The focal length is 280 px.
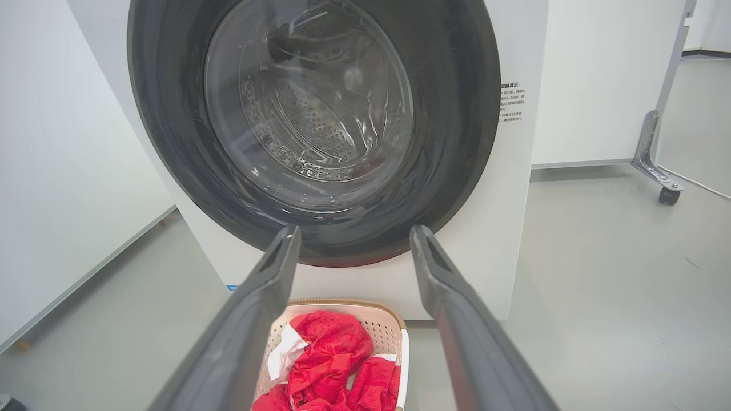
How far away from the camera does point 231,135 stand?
0.455m

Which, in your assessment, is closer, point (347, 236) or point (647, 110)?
point (347, 236)

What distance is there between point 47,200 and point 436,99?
41.25 inches

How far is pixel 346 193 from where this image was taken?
481 mm

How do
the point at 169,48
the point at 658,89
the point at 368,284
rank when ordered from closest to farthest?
the point at 169,48
the point at 368,284
the point at 658,89

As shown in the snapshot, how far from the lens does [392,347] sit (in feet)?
1.748

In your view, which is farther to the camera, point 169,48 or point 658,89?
point 658,89

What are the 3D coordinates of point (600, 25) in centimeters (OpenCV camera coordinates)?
(66.3, -57.1, 75.3)

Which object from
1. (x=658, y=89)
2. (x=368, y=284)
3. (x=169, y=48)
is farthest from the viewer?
(x=658, y=89)

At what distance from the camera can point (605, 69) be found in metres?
0.808

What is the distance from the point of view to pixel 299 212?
490 mm

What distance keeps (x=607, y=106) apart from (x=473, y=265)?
80.2 cm

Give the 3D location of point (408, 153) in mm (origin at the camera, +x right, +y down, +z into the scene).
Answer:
(64, -113, 424)

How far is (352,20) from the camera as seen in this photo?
344 millimetres

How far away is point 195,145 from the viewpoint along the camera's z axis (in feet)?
1.462

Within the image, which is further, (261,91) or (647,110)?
(647,110)

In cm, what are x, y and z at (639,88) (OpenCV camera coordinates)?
(84.2, -42.9, 82.1)

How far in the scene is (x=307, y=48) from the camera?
38.3 cm

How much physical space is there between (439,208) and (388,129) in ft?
0.475

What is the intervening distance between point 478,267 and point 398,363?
223mm

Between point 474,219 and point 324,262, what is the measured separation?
26.8cm

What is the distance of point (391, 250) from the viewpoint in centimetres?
48.2

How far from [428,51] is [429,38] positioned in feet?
0.044
